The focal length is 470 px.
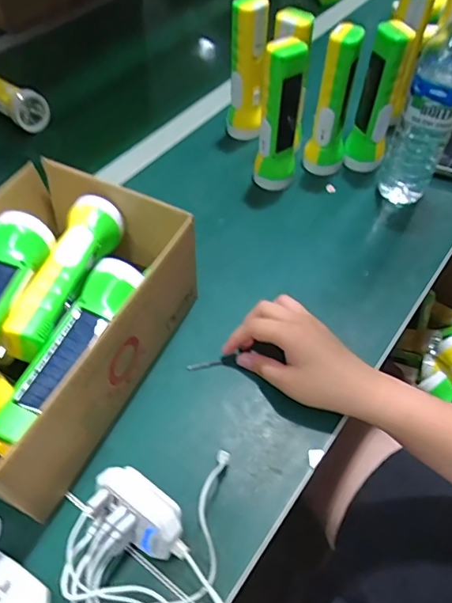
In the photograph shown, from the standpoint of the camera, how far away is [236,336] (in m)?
0.439

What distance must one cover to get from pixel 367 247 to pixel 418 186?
4.64 inches

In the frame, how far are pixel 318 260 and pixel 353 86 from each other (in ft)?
0.697

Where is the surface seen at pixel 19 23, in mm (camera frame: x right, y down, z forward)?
(-388, -520, 907)

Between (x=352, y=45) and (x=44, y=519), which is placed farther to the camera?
(x=352, y=45)

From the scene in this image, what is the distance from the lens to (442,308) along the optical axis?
1.024 m

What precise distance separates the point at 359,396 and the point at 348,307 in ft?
0.494

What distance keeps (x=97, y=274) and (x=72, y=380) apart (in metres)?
0.101

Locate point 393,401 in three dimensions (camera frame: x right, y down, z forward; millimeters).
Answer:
(144, 86, 401)

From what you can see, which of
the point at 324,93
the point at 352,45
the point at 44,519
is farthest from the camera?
the point at 324,93

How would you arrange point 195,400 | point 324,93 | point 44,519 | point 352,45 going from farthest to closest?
point 324,93
point 352,45
point 195,400
point 44,519

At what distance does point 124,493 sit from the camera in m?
0.334

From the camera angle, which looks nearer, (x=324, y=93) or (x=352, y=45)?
(x=352, y=45)

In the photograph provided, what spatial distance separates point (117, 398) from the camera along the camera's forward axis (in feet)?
1.335

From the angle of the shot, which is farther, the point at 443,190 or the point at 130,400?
the point at 443,190

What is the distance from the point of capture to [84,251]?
42.1 cm

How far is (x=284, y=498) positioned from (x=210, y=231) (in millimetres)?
334

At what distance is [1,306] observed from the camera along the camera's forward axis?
358 millimetres

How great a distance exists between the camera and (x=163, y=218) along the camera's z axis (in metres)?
0.443

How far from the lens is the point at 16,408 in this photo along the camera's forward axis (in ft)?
1.090

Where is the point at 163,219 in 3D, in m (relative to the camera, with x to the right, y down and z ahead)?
(-0.059, -0.076, 0.445)

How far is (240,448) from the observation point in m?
0.407

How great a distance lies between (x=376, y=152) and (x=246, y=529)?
1.616 feet
